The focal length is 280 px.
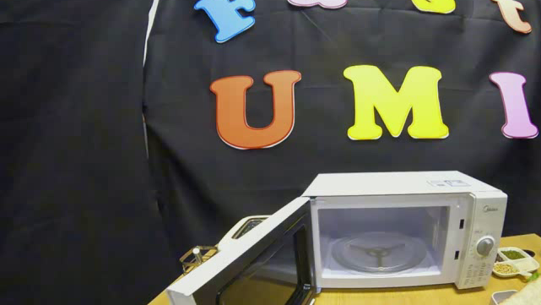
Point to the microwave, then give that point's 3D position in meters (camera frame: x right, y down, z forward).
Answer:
[404, 231], at (0.316, 0.207, 0.553)

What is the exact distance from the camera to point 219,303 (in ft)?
0.617

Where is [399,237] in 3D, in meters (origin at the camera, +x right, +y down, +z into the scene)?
(0.300, 0.221, 0.546)

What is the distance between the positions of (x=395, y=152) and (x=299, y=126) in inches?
12.50

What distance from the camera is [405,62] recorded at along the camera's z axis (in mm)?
776

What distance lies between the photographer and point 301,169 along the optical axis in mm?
832

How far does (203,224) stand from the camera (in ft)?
2.889

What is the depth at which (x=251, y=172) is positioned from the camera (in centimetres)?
84.9

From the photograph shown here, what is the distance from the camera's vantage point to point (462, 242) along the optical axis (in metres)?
0.371

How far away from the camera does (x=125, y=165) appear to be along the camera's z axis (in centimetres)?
79.5

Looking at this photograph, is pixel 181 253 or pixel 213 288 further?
pixel 181 253

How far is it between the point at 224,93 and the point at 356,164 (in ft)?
1.639

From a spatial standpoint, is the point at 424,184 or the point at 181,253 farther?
the point at 181,253

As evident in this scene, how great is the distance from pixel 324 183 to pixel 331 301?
0.277 m

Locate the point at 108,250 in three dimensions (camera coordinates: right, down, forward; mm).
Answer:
(-528, 306, 688)

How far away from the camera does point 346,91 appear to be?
82.2cm

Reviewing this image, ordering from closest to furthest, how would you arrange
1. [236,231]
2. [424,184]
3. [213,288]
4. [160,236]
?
[213,288], [424,184], [236,231], [160,236]

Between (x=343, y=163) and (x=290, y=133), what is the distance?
196 millimetres
